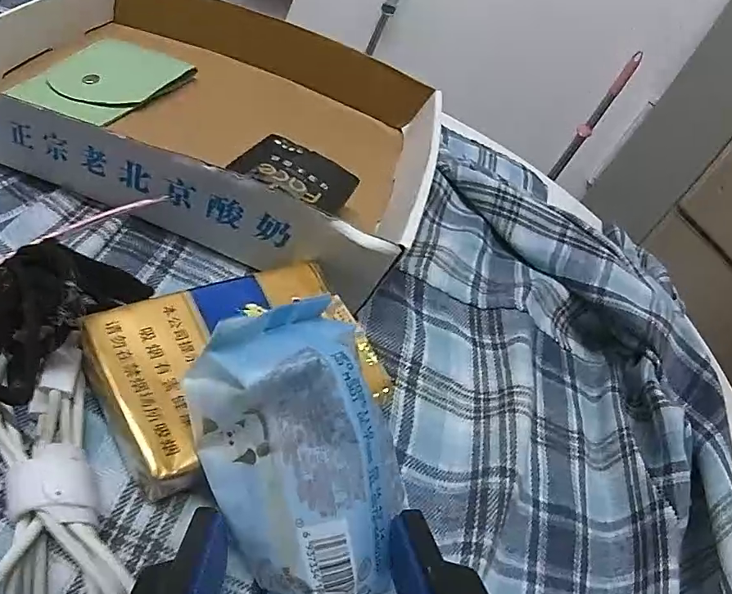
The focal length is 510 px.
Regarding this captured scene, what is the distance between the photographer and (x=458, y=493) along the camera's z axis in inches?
6.35

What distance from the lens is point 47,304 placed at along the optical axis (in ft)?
0.366

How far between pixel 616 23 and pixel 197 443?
4.521ft

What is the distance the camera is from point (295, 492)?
102 mm

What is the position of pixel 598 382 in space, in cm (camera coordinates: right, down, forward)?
(12.6, 4.1, 24.9)

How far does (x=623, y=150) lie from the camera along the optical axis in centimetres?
119.9

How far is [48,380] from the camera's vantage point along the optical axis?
4.51 inches

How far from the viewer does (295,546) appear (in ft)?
0.322

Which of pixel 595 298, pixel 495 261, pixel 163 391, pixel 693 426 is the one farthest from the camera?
pixel 495 261

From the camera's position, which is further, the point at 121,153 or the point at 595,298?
the point at 595,298

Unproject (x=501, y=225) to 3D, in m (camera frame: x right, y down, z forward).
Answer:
(0.082, -0.045, 0.298)

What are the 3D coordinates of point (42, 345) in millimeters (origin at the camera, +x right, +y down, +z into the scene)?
(-82, 9, 109)

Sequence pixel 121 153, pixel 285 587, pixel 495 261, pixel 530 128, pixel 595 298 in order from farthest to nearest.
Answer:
pixel 530 128 → pixel 495 261 → pixel 595 298 → pixel 121 153 → pixel 285 587

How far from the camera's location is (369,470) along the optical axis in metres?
0.110

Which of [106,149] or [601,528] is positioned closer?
[106,149]

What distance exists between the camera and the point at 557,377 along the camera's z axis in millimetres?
237

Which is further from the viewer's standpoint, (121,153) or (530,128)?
(530,128)

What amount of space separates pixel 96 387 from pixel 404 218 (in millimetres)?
130

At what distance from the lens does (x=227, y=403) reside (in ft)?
0.339

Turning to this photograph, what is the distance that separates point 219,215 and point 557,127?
51.06 inches

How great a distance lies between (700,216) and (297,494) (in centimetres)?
99.1

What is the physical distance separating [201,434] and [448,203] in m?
0.226

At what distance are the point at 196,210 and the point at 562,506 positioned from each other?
186 millimetres
